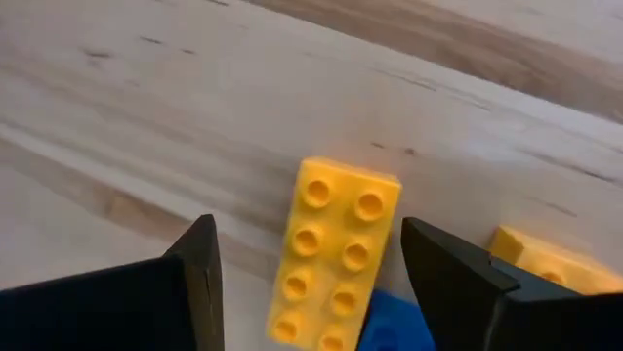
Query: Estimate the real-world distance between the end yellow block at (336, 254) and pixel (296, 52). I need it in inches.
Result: 2.8
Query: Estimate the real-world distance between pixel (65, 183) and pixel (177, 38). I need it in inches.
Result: 3.3
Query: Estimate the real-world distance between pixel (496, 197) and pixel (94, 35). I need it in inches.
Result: 6.6
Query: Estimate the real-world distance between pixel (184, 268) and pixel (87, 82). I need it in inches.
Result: 4.6
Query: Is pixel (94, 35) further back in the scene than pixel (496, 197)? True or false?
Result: true
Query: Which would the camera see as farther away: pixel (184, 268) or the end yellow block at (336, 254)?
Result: end yellow block at (336, 254)
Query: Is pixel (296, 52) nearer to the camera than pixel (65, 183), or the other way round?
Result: pixel (296, 52)
